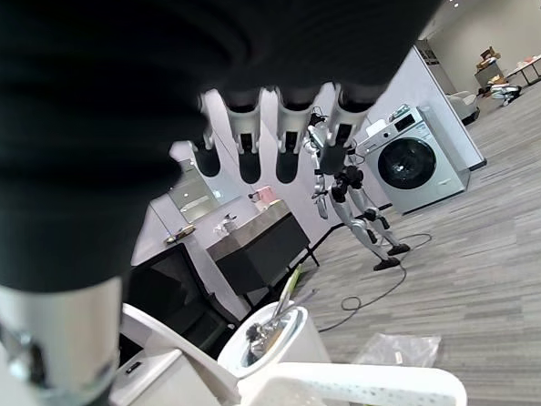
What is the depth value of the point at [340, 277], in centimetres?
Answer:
225.4 cm
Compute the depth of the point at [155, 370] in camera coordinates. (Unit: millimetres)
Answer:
591 mm
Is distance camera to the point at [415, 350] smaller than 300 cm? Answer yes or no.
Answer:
yes
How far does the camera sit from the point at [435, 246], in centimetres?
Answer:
181.9 cm
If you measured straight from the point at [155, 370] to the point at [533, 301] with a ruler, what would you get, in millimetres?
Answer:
1225 mm
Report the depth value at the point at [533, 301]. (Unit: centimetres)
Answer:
102.1 cm
